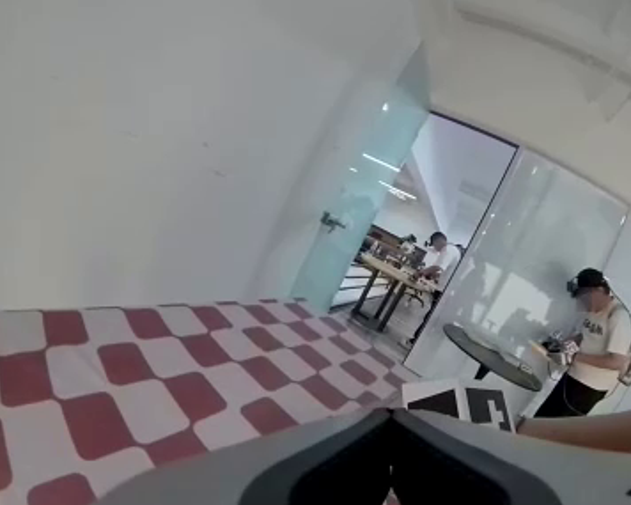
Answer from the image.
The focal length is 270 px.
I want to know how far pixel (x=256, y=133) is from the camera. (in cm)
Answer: approx. 116.4 cm
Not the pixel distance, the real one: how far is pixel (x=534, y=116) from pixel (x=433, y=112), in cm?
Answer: approx. 93.7 cm
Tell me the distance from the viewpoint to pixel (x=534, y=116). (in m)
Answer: approx. 1.706 m
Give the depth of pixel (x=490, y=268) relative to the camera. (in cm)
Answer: approx. 193.6 cm
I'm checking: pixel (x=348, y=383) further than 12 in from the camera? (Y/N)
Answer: Y
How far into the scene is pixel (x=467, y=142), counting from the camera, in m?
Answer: approx. 2.189 m
